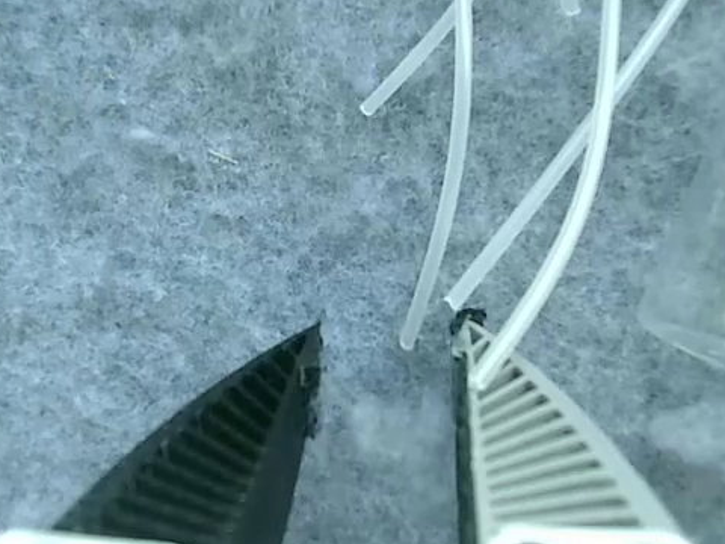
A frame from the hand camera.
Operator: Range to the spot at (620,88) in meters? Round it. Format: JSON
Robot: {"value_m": 0.13}
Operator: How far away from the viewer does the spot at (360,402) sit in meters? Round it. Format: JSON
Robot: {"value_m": 0.13}
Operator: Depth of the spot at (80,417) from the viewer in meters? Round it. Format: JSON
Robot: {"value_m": 0.14}
